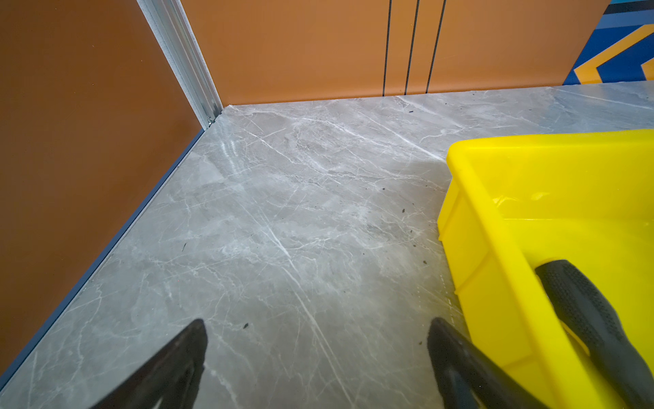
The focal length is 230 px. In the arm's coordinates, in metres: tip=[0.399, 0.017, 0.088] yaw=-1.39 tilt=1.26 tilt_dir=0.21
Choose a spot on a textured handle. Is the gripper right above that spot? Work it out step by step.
Textured handle: at (582, 307)
Going straight down, the gripper lands at: (330, 373)
Offset right in the image ≈ 0.147 m
Offset up in the image ≈ 0.020 m
Image right, in the arm's axes = (cos(yaw), sin(yaw)) = (cos(-1.39), sin(-1.39)) = (0.180, -0.984)
Image up, in the arm's axes = (-sin(yaw), cos(yaw)) = (0.984, 0.180)
Move = offset right * image right + offset up * image up = 0.147 * (0.180, -0.984) + 0.020 * (0.984, 0.180) = (0.046, -0.141) m
Target = tip + move = (0.399, 0.017) + (0.046, -0.141) = (0.445, -0.124) m
Distance to move = sqrt(0.046^2 + (-0.141)^2) = 0.148 m
Lined up (within 0.02 m)? 0.148 >= 0.02, so no
